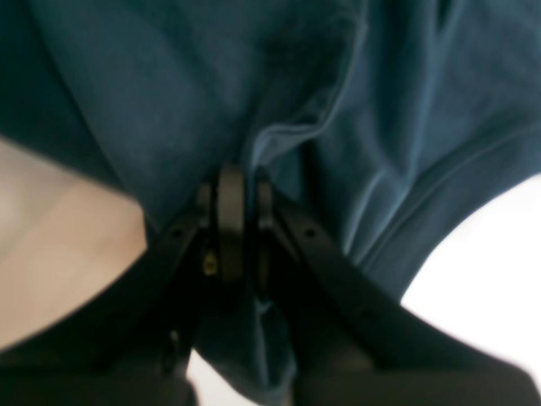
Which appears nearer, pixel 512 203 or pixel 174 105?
pixel 174 105

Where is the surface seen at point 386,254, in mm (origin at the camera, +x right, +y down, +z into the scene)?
(50, 22, 139)

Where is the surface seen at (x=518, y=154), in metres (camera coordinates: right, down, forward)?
(0.108, -0.021, 0.144)

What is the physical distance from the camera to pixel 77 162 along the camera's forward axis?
0.389 ft

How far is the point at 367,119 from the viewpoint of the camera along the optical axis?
130mm

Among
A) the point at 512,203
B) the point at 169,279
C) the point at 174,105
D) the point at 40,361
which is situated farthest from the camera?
the point at 512,203

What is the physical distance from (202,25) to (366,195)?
9.3 cm

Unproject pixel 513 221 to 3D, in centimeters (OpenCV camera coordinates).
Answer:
(12.1, 0.9, 16.5)

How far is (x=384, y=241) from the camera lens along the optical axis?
137 millimetres

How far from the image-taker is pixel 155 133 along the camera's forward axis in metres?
0.116

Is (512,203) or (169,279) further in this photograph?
(512,203)

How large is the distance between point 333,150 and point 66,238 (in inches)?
4.91

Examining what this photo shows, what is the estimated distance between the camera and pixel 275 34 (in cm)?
12.3

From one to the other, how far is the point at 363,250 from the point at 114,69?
12.2cm

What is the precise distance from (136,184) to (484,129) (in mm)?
150

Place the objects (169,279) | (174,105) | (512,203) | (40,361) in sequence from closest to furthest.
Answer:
(40,361) → (169,279) → (174,105) → (512,203)

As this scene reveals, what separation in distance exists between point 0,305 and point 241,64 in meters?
0.154

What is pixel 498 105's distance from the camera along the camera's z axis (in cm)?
14.3

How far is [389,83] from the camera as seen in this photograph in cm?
13.3

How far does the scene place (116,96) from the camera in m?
0.112

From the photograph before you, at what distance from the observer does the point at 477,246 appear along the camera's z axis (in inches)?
6.42

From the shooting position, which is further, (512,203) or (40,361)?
(512,203)

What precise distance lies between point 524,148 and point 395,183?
0.064m
